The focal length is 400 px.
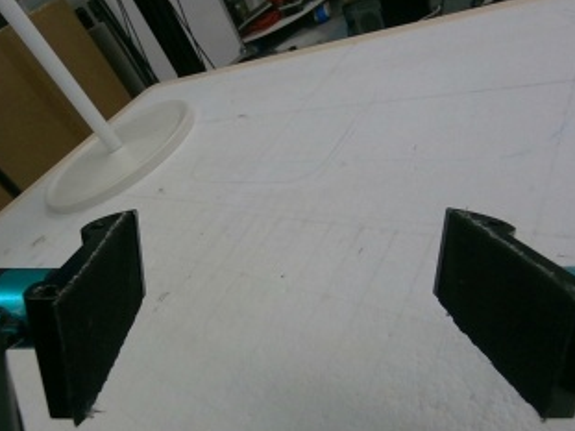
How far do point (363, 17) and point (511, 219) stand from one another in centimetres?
160.5

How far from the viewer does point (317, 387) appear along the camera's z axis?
6.61 inches

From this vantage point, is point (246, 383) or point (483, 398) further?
point (246, 383)

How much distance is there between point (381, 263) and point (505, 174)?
0.259ft

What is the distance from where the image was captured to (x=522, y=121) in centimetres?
24.1

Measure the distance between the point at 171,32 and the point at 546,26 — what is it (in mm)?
1363

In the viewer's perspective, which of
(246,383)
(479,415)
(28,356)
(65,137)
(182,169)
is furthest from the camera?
(65,137)

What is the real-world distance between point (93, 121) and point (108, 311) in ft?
1.440

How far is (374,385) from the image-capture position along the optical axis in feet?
0.526

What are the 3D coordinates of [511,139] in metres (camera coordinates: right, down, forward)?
(0.121, -0.041, 0.233)

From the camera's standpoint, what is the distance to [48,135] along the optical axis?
5.537 feet

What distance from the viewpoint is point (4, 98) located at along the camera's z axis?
153.8 cm

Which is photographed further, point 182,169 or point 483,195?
point 182,169

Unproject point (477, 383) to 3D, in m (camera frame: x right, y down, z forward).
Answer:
(0.066, 0.059, 0.147)

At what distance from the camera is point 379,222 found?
22.5 cm

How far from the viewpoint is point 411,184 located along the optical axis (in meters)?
0.238

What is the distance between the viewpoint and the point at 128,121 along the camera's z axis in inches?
21.83

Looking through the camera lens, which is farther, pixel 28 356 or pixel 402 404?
pixel 28 356

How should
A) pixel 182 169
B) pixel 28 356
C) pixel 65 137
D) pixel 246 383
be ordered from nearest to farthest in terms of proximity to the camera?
pixel 246 383, pixel 28 356, pixel 182 169, pixel 65 137

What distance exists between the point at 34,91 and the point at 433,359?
76.20 inches

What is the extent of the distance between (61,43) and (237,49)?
1.097m

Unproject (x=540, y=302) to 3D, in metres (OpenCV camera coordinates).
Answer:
(0.043, 0.015, 0.074)

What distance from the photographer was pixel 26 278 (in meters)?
0.073
